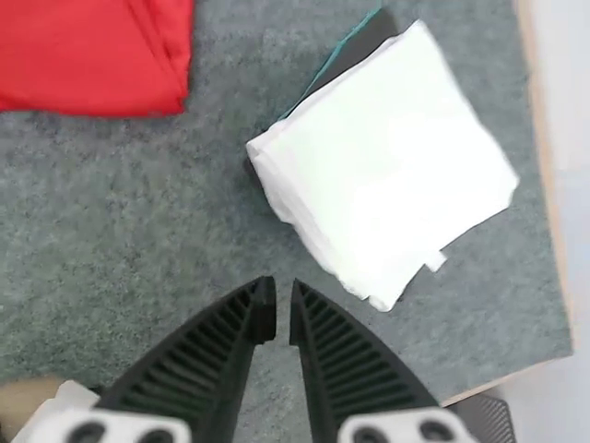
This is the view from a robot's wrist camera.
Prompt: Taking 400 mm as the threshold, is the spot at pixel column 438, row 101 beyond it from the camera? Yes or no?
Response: no

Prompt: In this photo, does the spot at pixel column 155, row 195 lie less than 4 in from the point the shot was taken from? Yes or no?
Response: no

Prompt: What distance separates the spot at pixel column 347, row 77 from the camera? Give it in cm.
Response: 27.6 cm, roughly.

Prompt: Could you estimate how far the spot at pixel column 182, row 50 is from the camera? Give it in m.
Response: About 0.279 m.

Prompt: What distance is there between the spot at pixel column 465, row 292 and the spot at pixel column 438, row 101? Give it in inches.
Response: I'd say 7.0 in.

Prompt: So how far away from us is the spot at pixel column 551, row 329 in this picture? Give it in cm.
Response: Depth: 42.7 cm.

